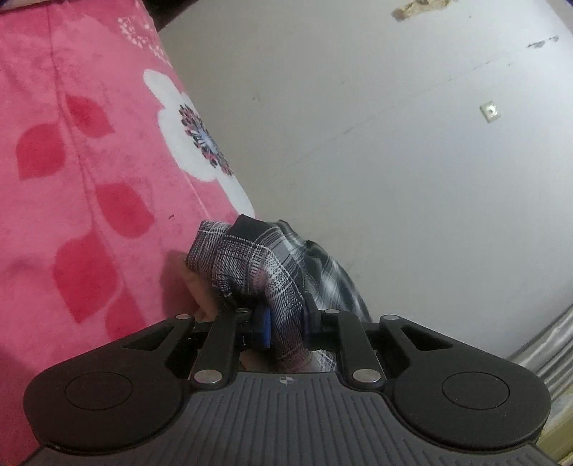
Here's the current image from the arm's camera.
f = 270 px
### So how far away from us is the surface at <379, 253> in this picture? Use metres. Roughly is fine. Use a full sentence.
From where the picture was taken, the surface at <379, 253> is about 1.01 m away.

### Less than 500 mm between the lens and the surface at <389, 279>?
nope

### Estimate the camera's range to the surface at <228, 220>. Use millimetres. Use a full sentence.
The surface at <228, 220> lies at roughly 291 mm from the camera.

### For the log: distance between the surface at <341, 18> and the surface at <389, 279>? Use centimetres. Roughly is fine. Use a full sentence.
The distance of the surface at <341, 18> from the surface at <389, 279> is about 114 cm.

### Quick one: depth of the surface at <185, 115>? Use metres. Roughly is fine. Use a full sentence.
The surface at <185, 115> has a depth from the camera of 0.32 m.

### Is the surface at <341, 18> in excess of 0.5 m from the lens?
yep

